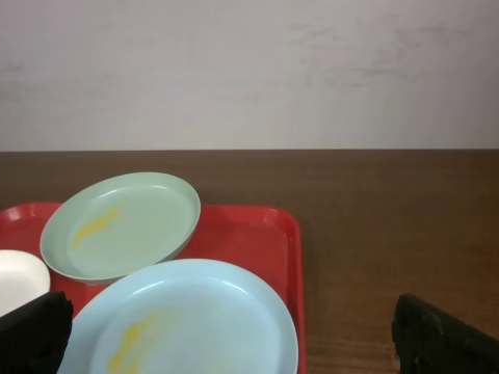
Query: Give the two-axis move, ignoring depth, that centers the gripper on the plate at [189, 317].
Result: left 36 mm, down 156 mm
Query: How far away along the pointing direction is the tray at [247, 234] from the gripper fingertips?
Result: approximately 270 mm
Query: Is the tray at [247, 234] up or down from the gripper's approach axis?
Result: down
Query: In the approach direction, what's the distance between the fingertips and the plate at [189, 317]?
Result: approximately 148 mm
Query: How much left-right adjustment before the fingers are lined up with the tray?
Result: right 20 mm
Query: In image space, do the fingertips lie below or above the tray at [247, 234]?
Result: below
